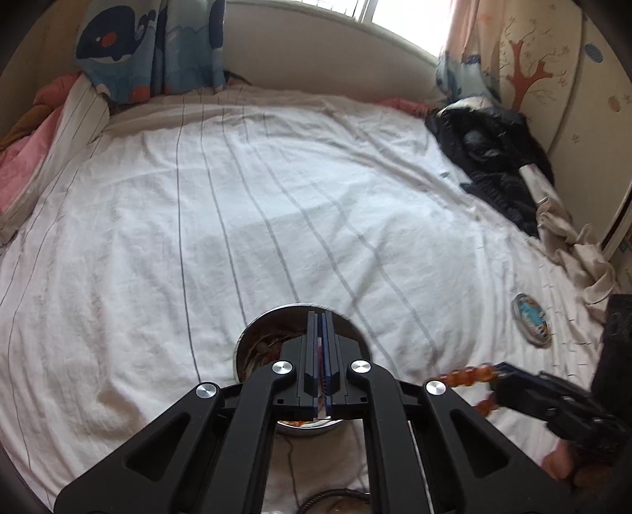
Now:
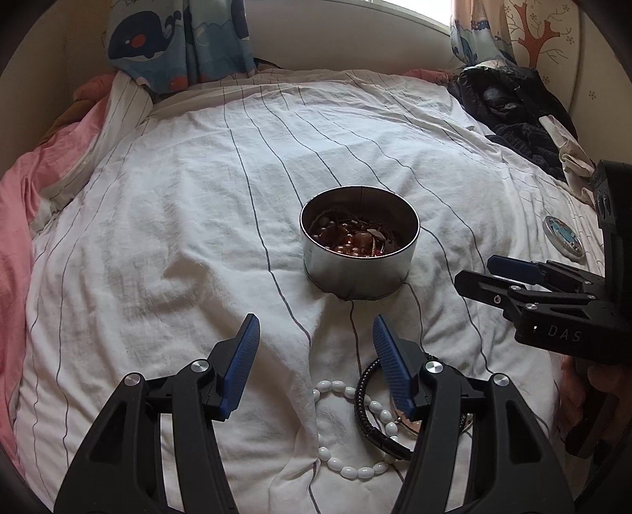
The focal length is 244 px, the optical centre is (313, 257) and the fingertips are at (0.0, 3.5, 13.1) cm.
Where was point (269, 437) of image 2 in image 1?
out of view
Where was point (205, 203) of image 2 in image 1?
[133, 296]
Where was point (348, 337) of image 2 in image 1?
[285, 480]
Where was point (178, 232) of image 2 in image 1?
[105, 348]
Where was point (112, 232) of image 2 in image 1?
[44, 319]
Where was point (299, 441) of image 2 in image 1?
out of view
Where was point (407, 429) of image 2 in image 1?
out of view
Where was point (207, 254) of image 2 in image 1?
[137, 383]
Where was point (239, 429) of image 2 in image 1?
out of view
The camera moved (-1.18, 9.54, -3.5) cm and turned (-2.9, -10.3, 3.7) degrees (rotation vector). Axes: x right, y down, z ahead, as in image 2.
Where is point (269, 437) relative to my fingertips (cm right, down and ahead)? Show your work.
Same point in image 1: out of view, so can't triangulate
Depth: about 11.3 cm
Right of the camera: about -2.6 cm
Down from the camera: about 10.5 cm
From the fingertips = (right, down, depth) - fingertips = (-2.6, 10.5, 11.3) - (0.0, 3.5, 13.1) = (-2.6, 7.0, -1.8) cm
Between the fingers? no
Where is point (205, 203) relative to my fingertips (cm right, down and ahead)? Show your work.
Same point in image 1: (133, 296)
Lens distortion: too large to triangulate
Depth: about 24.1 cm
Right of the camera: about -11.8 cm
Down from the camera: about -5.9 cm
From the fingertips = (right, down, depth) - fingertips = (-11.8, -5.9, 24.1) - (0.0, 3.5, 13.1) = (-11.8, -9.4, 11.0) cm
Between the fingers? no
